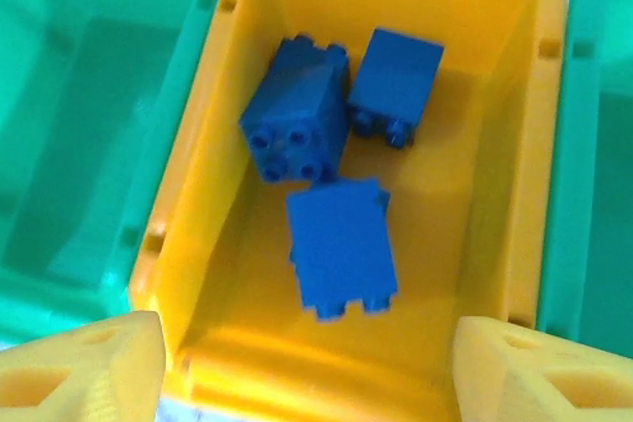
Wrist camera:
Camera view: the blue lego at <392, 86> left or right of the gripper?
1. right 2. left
1.
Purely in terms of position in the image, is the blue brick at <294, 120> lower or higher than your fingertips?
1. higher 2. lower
1.
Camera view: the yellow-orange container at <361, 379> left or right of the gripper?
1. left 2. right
2.
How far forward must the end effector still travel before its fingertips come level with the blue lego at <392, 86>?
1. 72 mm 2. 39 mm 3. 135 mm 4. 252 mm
3.
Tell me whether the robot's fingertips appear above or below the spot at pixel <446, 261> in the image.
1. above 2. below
2.
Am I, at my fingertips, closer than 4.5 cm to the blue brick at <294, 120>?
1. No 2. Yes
1.
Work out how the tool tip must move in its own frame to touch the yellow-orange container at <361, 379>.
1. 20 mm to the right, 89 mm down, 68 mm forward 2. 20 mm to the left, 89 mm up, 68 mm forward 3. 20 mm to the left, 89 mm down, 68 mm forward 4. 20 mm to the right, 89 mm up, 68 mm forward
1.
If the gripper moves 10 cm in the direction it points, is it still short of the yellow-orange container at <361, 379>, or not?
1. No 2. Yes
1.
